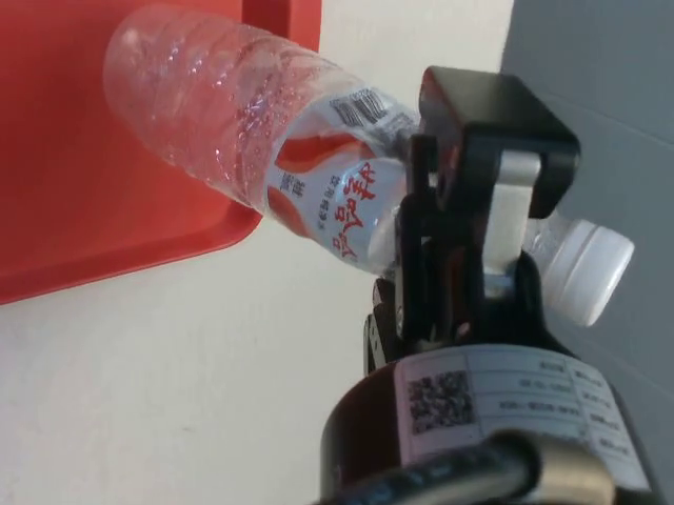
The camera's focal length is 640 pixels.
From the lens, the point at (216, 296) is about 0.461 metres away.
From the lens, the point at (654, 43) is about 0.960 metres away.
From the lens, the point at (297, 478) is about 0.668 metres away.
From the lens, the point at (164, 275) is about 0.422 metres away.
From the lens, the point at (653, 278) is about 1.123 metres away.
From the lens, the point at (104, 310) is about 0.407 metres away.
